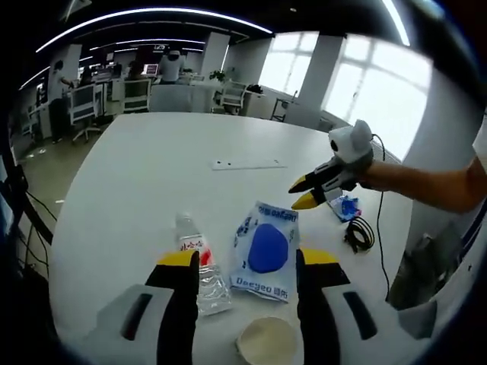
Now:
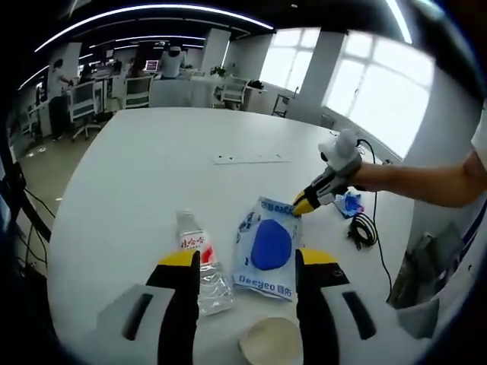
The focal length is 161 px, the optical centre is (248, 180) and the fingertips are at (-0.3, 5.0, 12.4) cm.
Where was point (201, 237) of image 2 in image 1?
[200, 241]
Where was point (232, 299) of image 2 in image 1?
[229, 301]
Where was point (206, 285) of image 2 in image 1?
[205, 286]
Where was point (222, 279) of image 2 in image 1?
[220, 281]
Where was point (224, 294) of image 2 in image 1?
[221, 295]
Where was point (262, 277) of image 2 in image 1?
[259, 279]
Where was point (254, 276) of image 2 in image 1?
[251, 278]
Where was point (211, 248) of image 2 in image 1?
[210, 251]
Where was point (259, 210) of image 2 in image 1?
[256, 215]
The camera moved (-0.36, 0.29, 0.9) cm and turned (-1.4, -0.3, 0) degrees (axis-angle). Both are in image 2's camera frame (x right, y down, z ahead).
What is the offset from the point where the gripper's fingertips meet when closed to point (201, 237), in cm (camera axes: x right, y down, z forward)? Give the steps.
Same point in image 1: (200, 241)
Lens distortion: small
Without the rotation = (200, 241) rotated by (1.4, 0.3, 0) degrees = (201, 236)
Shift in y = 236 - 237 = -1 px, too small to triangulate
Depth ≈ 20.5 cm
Right of the camera ≈ -6.5 cm
Down from the camera ≈ 7.8 cm
From the fingertips = (right, down, depth) - fingertips = (-6.5, 7.8, 20.5) - (-0.3, 5.0, 12.4) = (-6.2, 2.8, 8.1) cm
Is that point where the fingertips would close? no
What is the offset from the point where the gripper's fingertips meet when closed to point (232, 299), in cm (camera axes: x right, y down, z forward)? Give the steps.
Same point in image 1: (229, 301)
Lens distortion: too large to triangulate
Depth ≈ 17.5 cm
Right of the camera ≈ -2.1 cm
Down from the camera ≈ 16.4 cm
From the fingertips = (right, down, depth) - fingertips = (-2.1, 16.4, 17.5) - (-0.3, 5.0, 12.4) = (-1.8, 11.4, 5.1) cm
Is that point where the fingertips would close? no
